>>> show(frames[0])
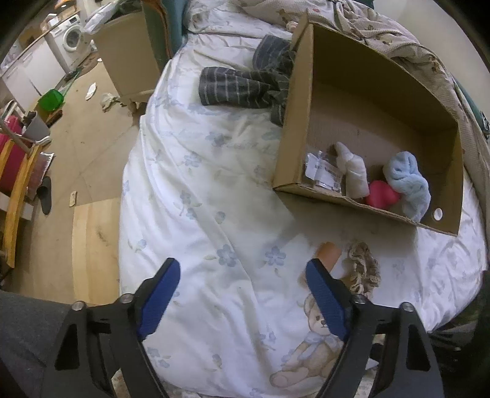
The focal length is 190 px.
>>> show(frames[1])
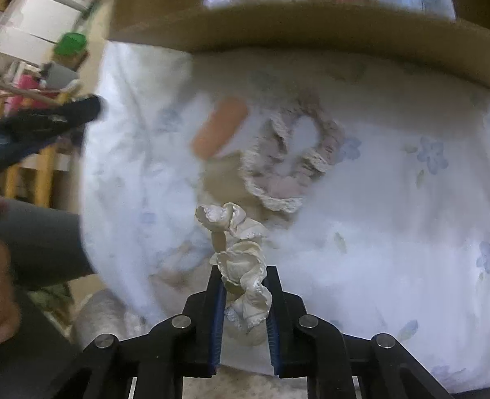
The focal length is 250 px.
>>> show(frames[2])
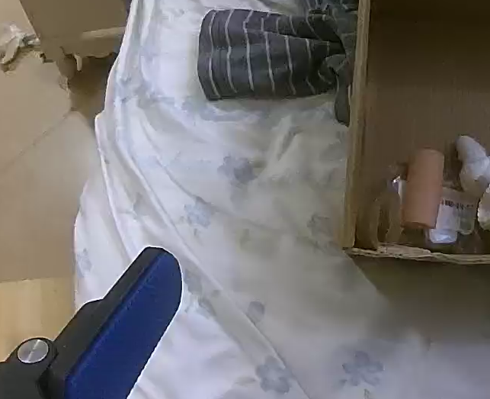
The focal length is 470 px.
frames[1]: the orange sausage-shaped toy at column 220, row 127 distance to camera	187 millimeters
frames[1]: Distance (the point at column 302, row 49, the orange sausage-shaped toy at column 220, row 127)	89 millimeters
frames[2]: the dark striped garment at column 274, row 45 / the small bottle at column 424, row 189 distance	172 millimeters
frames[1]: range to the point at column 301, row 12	94 millimeters
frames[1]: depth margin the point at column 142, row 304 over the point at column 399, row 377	172 millimeters
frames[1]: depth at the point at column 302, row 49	165 millimeters
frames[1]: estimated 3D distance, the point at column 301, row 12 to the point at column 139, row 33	107 millimeters
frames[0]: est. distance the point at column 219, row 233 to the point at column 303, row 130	130 millimeters
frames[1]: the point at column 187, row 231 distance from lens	191 millimeters
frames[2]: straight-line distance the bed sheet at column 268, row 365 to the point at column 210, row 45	259 millimeters
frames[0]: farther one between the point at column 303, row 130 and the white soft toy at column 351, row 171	the white soft toy at column 351, row 171
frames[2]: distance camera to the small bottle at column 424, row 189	279 millimeters
